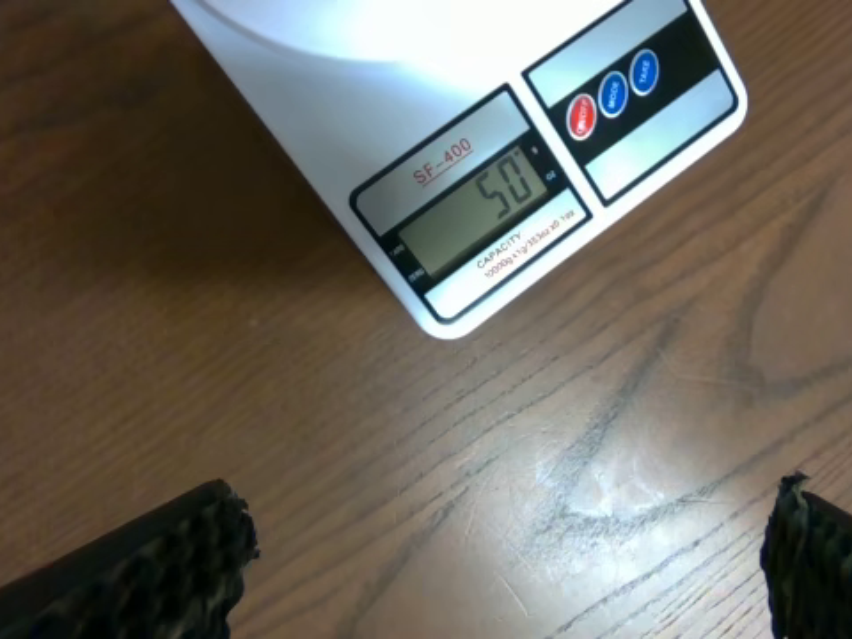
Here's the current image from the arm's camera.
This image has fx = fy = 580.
- remaining TCP advance to the scale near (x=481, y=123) (cm): 13.5
- TCP lateral offset to the scale (cm; use signs: + is left): 1.0
- Up/down (gripper camera) from the gripper axis to the scale: up
